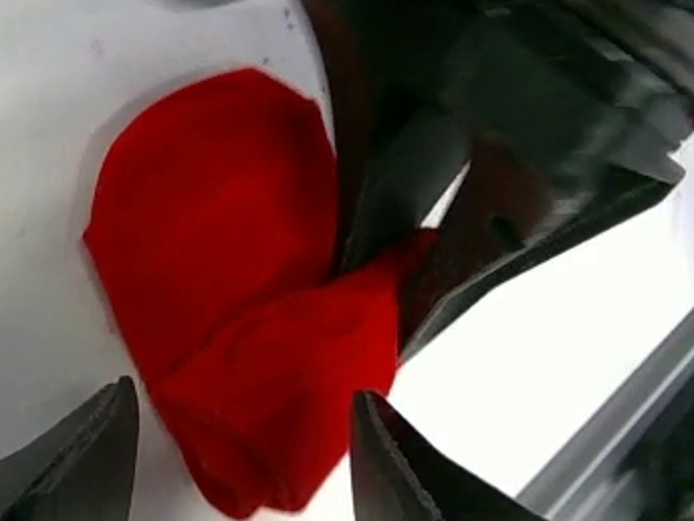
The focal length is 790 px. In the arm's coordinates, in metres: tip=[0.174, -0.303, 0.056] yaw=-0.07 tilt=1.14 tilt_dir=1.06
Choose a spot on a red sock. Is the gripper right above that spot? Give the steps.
Red sock: pixel (216, 204)
Going straight down, the gripper lands at: (111, 397)
Gap right in the image ≈ 0.020 m
Gap up in the image ≈ 0.046 m
Image right, in the arm's axes = (cos(yaw), sin(yaw)) = (cos(-0.07), sin(-0.07)) = (0.998, -0.070)
Image up, in the arm's axes = (-sin(yaw), cos(yaw)) = (0.070, 0.998)
Move = gap right × image right + gap up × image up = 0.020 × (0.998, -0.070) + 0.046 × (0.070, 0.998) = (0.023, 0.045) m
New position = tip + move = (0.174, -0.303) + (0.023, 0.045) = (0.197, -0.258) m
Length of the move = √(0.023² + 0.045²) = 0.051 m
Lined up (within 0.02 m)? 0.051 ≥ 0.02, so no
